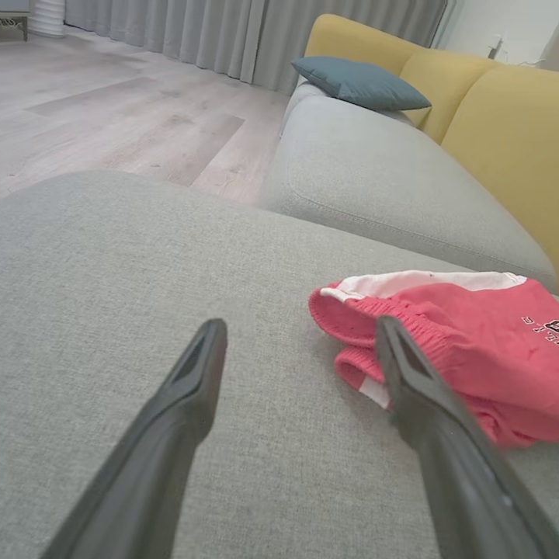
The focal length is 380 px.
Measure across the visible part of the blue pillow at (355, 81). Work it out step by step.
Real size ≈ 64.6 cm
Edges: (294, 61), (429, 105)
Apparent size = √((429 − 294)² + (105 − 61)²) = 142 px
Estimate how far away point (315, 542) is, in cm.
16.6
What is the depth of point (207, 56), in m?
3.27
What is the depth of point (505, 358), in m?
0.20
